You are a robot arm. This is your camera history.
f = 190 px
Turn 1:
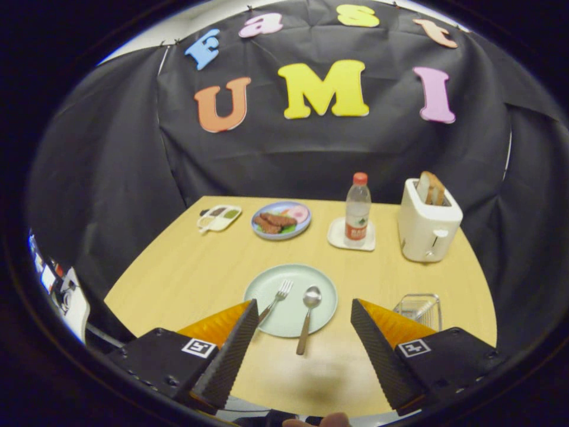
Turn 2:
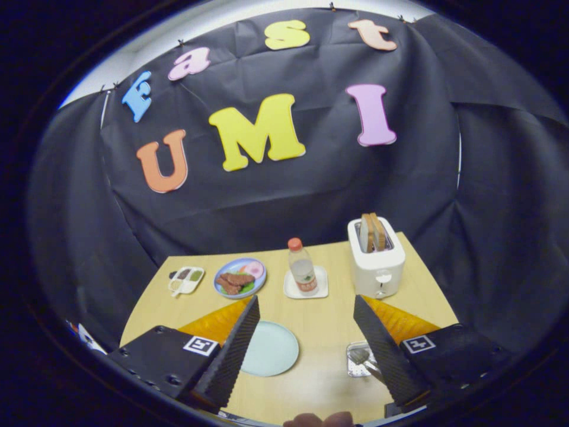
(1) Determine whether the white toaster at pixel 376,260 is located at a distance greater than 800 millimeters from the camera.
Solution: No.
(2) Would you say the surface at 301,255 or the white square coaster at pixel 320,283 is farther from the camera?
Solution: The white square coaster at pixel 320,283.
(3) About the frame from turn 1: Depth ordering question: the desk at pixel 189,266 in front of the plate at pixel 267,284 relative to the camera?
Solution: No.
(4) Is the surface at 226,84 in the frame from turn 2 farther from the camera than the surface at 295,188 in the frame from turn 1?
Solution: No.
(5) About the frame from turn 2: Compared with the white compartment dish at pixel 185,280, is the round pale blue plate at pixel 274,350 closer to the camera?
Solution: Yes.
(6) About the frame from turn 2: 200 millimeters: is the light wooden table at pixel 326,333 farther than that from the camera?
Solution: Yes.
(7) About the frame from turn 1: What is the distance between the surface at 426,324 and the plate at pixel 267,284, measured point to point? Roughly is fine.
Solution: About 368 millimeters.
